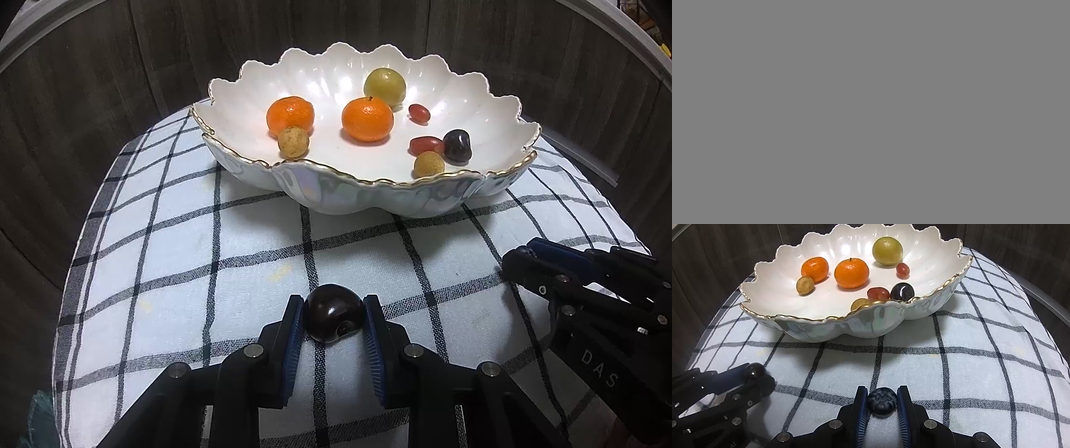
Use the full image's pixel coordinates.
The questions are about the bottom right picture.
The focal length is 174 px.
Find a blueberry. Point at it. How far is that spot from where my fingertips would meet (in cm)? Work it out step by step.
Where the fingertips would meet: pixel (883, 392), depth ≈ 12.9 cm
Blueberry: pixel (882, 401), depth ≈ 11.7 cm
Ahead = object depth − fingertip depth = 11.7 − 12.9 = -1.2 cm
Right of the fingertips ≈ -0.1 cm
Down from the fingertips ≈ 0.4 cm
Distance = √(ahead² + right² + down²) = √((-1.2)² + (-0.1)² + 0.4²) = 1.3 cm
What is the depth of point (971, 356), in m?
0.15
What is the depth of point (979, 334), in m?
0.17
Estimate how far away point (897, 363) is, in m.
0.15
